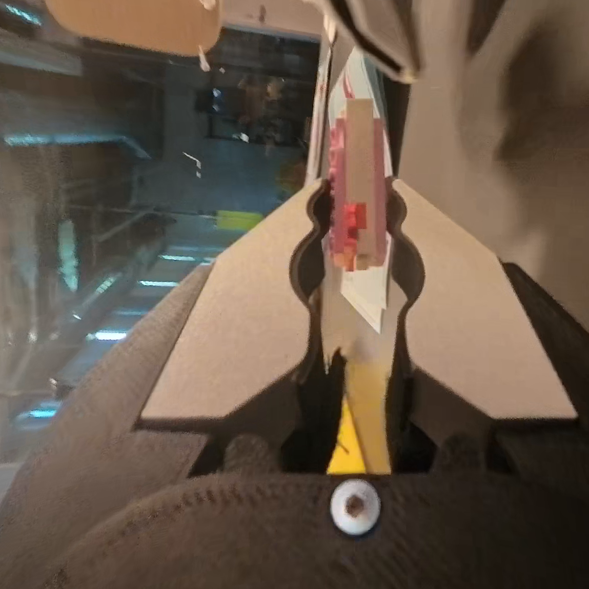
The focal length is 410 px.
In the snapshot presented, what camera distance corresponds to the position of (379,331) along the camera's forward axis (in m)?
0.250

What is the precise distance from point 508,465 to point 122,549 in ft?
0.166

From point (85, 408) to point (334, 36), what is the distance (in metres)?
0.526

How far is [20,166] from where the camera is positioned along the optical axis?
3.855 m

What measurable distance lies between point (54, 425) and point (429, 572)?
0.188 feet

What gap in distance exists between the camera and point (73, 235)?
475.3 centimetres

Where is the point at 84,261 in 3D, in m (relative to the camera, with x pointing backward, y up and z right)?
(-5.172, 0.468, -2.305)

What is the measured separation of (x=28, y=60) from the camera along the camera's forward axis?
3.313m

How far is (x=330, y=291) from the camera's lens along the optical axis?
427 mm

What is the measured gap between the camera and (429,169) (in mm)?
177

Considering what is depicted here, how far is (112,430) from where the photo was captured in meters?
0.072

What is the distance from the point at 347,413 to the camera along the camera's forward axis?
307mm

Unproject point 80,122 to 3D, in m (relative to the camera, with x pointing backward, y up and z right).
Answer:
(-4.579, 1.895, -2.222)

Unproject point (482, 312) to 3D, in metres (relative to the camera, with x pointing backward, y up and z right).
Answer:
(-0.079, -0.003, 0.038)

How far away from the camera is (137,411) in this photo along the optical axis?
0.073m

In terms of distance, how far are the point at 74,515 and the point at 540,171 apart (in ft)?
0.391
